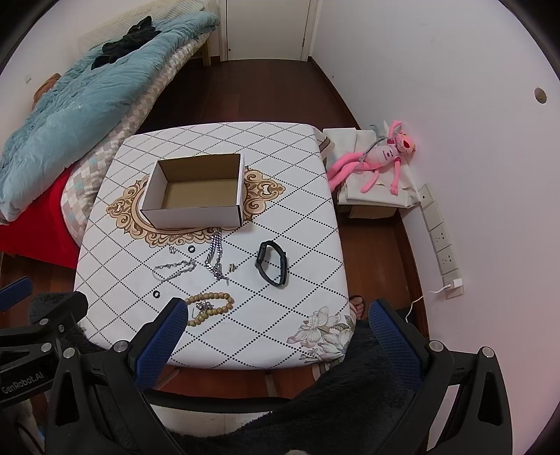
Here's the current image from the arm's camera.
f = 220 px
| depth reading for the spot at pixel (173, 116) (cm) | 119.2 |
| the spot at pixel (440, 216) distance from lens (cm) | 62.3 |
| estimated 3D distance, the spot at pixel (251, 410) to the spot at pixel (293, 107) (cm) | 158.2 |
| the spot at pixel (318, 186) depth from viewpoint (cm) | 44.6 |
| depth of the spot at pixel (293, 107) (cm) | 130.1 |
